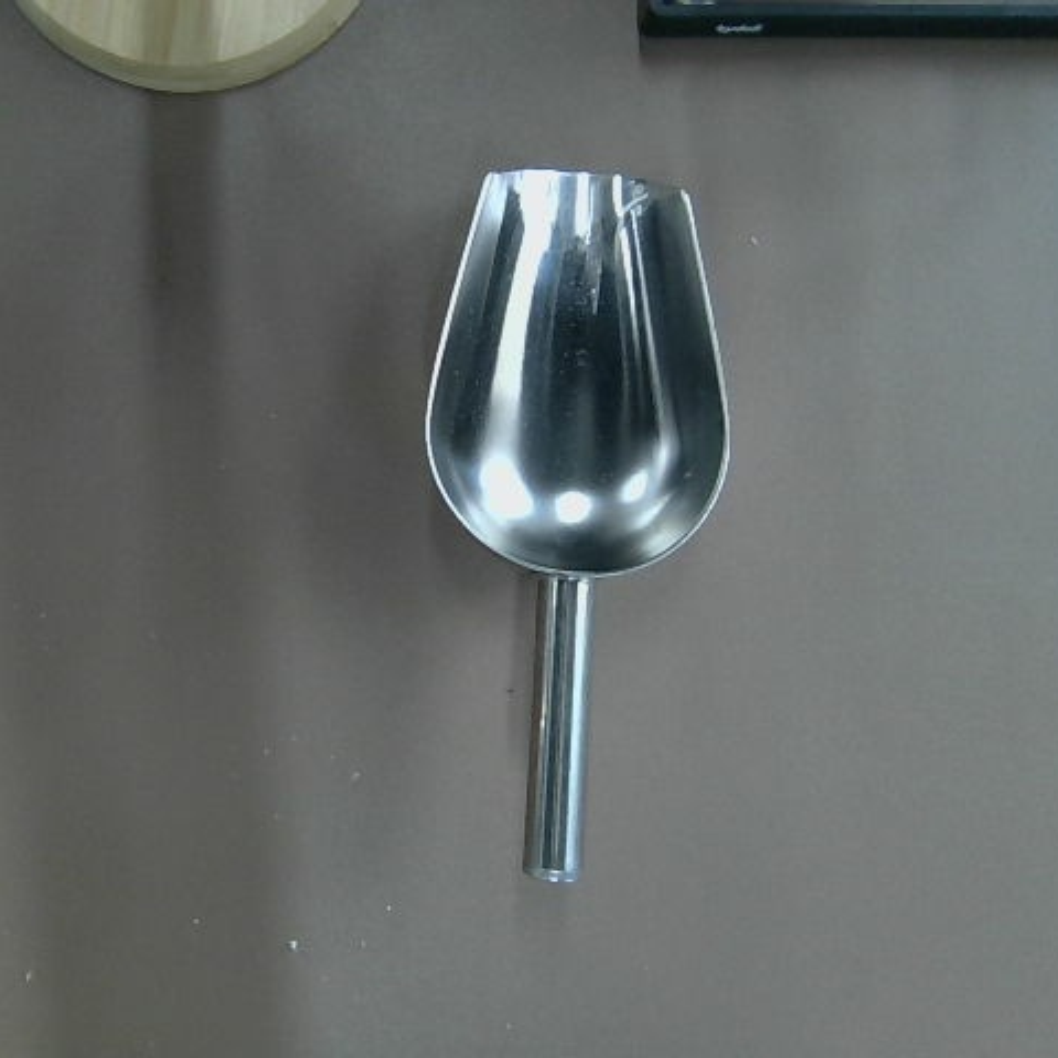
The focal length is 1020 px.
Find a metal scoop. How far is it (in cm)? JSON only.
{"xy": [580, 419], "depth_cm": 34.5}
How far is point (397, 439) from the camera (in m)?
0.367
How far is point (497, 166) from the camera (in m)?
0.365
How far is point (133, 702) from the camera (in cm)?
36.9
